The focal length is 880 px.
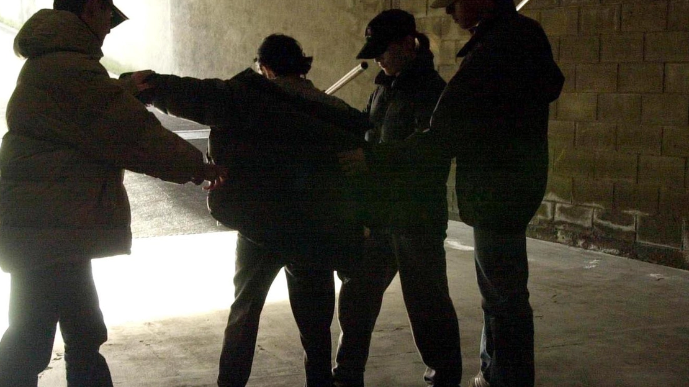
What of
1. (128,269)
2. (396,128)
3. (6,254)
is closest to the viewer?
(6,254)

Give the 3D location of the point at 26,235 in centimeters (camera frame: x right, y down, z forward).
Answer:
(-80, 11, 221)

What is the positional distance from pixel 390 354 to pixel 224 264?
2.03m

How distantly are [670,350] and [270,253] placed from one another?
194 cm

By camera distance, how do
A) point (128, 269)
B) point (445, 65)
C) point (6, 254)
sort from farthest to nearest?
point (445, 65) > point (128, 269) > point (6, 254)

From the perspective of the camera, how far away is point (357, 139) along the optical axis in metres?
2.62

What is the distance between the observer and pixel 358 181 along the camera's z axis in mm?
2689

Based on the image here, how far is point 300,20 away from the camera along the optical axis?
28.3ft

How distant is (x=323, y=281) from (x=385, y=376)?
0.89 m

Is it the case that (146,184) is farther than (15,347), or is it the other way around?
(146,184)

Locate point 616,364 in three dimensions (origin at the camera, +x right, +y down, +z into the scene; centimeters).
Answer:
(107, 68, 351)

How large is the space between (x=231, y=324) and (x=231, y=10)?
8.00 m

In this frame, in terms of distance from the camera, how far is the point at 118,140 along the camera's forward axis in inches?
88.5

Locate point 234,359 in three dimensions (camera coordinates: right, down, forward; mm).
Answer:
(-352, 529, 2806)

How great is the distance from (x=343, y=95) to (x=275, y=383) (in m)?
4.70

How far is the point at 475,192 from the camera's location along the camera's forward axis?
2754 mm

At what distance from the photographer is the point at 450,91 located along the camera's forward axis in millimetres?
2686

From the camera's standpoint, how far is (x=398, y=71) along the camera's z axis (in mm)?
3059

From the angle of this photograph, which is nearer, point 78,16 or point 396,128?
point 78,16

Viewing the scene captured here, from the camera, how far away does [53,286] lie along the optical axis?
2247 millimetres

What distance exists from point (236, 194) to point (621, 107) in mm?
3667

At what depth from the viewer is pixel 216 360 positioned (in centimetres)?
357

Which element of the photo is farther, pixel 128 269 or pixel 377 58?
pixel 128 269
